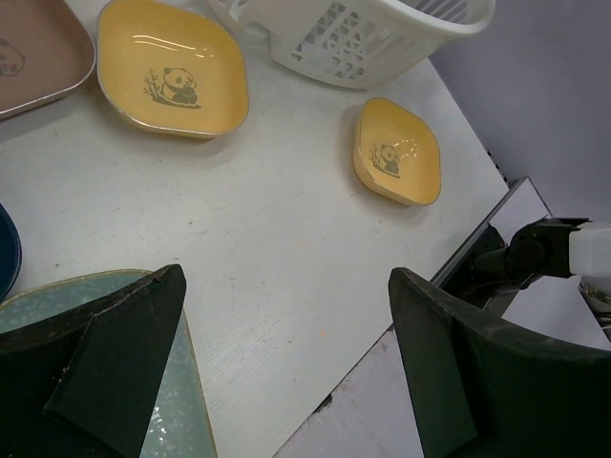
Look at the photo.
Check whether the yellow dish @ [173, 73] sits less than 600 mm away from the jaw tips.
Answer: yes
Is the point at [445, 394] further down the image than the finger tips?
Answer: yes
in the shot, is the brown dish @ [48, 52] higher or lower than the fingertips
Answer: higher
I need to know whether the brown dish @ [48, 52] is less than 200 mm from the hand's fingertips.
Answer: no
